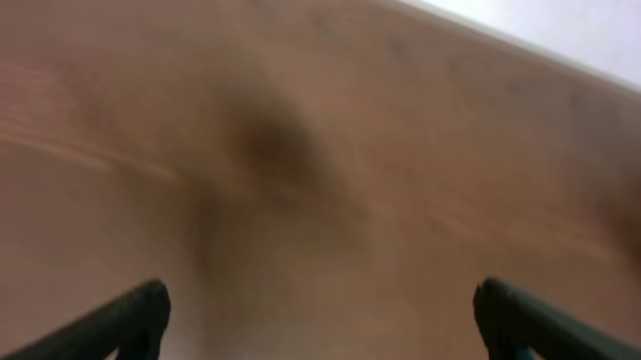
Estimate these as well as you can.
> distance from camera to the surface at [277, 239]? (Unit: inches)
It's 11.7in away.
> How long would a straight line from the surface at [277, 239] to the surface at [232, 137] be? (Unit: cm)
Best guess: 11.0cm.
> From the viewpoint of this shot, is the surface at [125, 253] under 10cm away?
No
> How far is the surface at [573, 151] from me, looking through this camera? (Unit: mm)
It's about 488mm away.
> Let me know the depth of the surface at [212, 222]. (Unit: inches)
It's 11.2in away.
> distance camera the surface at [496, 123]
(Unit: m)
That's 0.455m.
